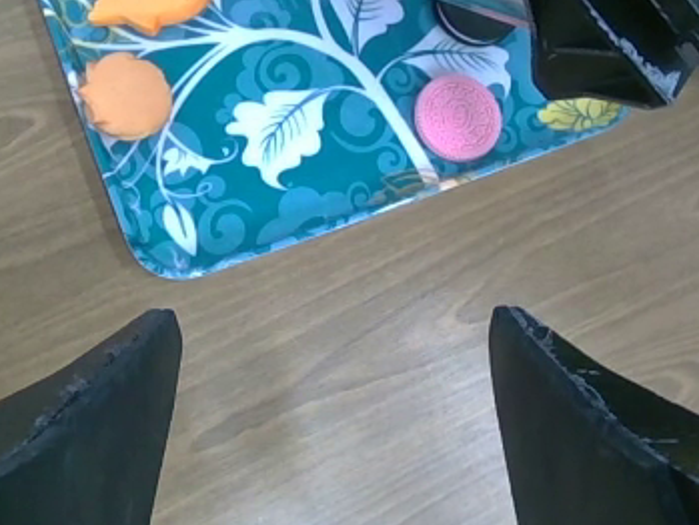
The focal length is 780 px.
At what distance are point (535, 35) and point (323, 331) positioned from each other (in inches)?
6.18

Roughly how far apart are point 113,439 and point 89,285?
0.799ft

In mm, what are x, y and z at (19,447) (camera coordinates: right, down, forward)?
(-35, 20, 83)

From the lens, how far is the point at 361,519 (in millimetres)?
344

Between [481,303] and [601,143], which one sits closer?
[481,303]

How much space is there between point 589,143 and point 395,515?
0.211 meters

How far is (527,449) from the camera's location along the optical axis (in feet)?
0.406

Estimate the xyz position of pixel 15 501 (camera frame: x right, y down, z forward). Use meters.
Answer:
(-0.033, 0.023, 0.076)

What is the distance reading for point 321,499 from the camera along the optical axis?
0.342m

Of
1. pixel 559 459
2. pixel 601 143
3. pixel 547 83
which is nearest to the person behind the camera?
pixel 559 459

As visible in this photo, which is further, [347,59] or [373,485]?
[347,59]

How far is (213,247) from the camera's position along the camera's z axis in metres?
0.350

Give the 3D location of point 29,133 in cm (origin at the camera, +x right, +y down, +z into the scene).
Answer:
(-14.3, -5.8, 34.5)

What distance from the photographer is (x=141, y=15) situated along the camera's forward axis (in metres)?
0.351

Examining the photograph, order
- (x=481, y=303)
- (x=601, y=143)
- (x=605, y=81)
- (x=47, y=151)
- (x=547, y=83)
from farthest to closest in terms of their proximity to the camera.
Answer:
(x=601, y=143) > (x=481, y=303) > (x=47, y=151) > (x=547, y=83) > (x=605, y=81)

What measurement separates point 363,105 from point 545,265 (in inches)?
4.70

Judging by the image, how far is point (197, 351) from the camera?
342 millimetres

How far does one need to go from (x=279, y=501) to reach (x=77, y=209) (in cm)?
15.5

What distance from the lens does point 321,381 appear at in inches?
13.85

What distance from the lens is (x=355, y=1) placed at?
0.389 m

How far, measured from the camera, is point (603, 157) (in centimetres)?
40.7

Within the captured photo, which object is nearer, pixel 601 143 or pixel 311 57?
pixel 311 57

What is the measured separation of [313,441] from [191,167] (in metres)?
0.134
